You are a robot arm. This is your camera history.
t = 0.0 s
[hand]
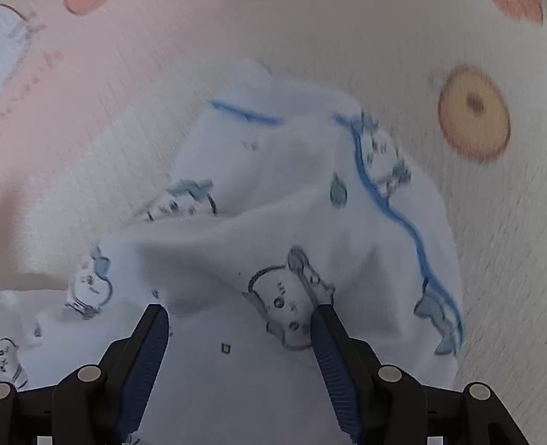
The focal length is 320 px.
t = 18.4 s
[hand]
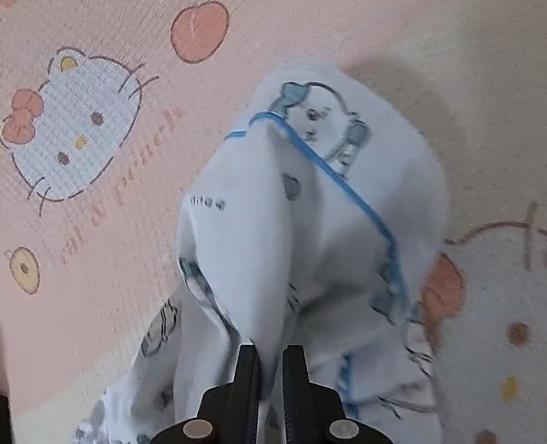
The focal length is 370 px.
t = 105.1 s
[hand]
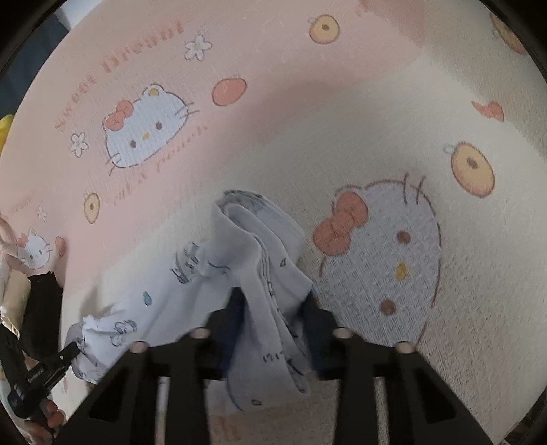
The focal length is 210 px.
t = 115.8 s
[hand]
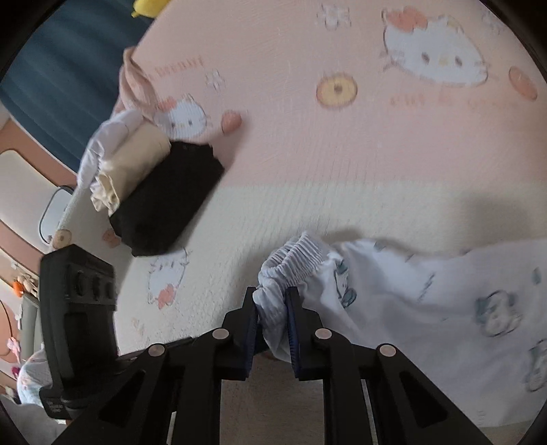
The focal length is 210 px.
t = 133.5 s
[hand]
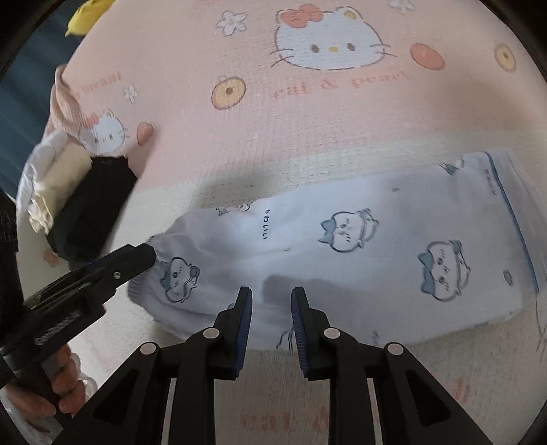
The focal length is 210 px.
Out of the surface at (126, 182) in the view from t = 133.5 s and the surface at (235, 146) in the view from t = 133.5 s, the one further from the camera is the surface at (126, 182) in the view from t = 133.5 s.
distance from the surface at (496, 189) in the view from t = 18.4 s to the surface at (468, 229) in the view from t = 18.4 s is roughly 0.9 inches
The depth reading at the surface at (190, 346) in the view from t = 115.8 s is 2.8 inches.
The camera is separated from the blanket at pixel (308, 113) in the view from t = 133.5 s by 10.3 inches.
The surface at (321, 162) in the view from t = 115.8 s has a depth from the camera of 10.4 inches.
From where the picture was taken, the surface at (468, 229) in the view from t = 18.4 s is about 5.8 inches away.
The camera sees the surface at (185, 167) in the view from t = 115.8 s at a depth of 13.0 inches.
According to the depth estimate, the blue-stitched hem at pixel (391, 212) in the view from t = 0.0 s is 4.7 inches from the camera.
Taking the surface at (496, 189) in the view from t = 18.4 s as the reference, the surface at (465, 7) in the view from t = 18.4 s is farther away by 1.4 inches.
